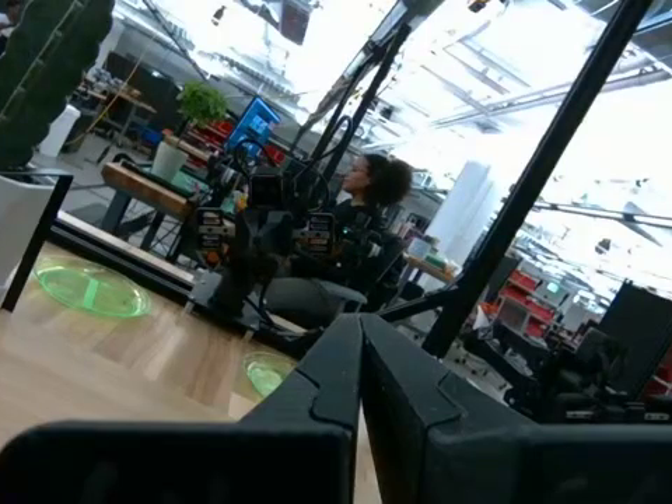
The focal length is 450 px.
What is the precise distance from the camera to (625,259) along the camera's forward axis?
15.127 feet

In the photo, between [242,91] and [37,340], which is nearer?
[37,340]

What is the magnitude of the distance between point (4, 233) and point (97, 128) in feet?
16.43

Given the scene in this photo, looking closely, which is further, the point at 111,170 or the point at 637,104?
the point at 637,104

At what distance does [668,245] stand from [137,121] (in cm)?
550.9

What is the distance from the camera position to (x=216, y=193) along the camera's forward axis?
6.240 feet

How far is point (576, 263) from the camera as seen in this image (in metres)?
4.74

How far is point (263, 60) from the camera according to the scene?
15.986 ft

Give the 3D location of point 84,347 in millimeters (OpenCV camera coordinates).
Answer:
(-278, 106, 488)

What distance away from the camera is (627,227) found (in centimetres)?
457.7

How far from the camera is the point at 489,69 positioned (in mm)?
4205

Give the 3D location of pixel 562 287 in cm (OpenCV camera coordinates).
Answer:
(234.3, 37.2, 475.7)

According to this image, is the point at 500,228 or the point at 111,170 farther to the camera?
the point at 111,170

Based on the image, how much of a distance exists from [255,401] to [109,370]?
18.8cm

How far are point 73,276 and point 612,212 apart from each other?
507.8cm

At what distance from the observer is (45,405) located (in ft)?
1.16

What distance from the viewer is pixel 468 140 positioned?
4936 mm

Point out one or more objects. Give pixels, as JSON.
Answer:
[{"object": "person", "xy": [361, 182]}]
